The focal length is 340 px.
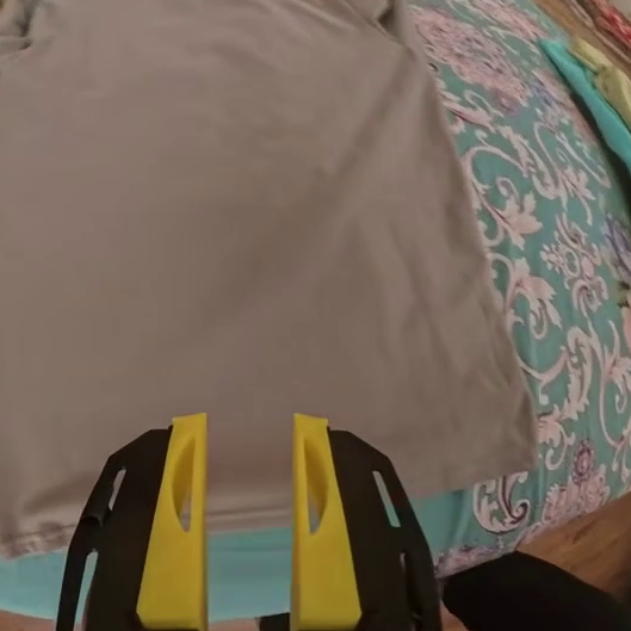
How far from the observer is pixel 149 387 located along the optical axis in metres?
0.22

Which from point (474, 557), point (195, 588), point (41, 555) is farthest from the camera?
point (474, 557)

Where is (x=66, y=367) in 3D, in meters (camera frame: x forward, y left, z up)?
(0.207, 0.186, -0.028)

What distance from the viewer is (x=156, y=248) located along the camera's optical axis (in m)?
0.25

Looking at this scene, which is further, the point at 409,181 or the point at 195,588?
the point at 409,181

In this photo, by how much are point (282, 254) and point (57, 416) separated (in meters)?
0.21

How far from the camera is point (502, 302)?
0.32m

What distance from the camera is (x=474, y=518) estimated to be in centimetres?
25.5

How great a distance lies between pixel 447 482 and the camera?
25.6cm

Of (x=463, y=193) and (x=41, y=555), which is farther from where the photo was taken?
(x=463, y=193)

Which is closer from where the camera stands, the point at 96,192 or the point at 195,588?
the point at 195,588

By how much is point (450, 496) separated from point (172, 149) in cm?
38.7

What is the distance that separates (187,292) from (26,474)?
196mm

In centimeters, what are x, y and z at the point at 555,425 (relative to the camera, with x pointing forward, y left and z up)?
(29.9, -26.0, -9.4)

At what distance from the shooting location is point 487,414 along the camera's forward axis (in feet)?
0.92

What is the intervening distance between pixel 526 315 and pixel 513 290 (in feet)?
0.09

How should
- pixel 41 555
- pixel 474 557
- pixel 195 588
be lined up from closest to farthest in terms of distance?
pixel 195 588, pixel 41 555, pixel 474 557

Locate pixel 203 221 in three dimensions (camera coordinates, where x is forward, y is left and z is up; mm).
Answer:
(261, 86, 79)

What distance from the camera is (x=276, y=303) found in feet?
0.84

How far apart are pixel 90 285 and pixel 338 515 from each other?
0.817ft

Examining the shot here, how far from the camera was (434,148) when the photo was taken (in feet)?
1.12

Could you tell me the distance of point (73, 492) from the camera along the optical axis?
0.18 meters

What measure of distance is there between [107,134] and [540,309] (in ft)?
1.50
